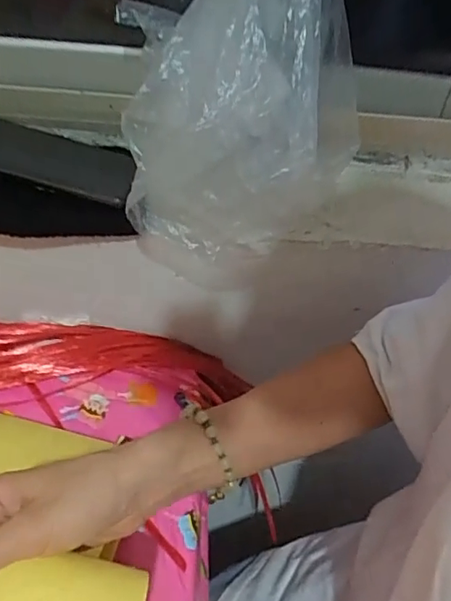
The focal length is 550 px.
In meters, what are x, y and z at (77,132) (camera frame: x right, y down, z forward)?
(-0.134, -0.153, 0.502)

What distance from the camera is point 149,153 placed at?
34.8 cm

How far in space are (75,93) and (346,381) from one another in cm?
32.9

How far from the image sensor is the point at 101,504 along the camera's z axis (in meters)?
0.300

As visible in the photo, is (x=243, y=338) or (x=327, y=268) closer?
(x=327, y=268)

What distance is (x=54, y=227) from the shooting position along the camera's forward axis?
0.434m

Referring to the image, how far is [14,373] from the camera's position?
0.488 metres

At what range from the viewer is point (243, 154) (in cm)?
35.4

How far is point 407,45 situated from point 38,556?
484 millimetres

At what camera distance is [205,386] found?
0.513 m

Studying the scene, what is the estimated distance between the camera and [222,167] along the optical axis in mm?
359

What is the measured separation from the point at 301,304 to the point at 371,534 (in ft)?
0.682

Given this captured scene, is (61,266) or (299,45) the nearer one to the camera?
(299,45)

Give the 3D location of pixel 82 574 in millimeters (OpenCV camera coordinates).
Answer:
(-77, 146, 298)

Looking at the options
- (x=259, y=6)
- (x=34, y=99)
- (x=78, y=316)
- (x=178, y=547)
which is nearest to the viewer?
(x=259, y=6)

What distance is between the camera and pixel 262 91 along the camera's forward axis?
333 millimetres

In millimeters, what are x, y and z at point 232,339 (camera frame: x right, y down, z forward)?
(7, 40, 564)

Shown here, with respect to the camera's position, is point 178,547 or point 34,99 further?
point 34,99

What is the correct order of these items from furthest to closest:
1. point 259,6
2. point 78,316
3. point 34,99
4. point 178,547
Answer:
point 78,316
point 34,99
point 178,547
point 259,6

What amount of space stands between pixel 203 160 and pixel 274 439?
7.48 inches

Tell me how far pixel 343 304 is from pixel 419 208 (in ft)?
0.387

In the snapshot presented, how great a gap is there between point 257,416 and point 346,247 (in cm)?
18.5

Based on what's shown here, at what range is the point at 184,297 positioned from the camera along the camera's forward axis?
1.694 ft
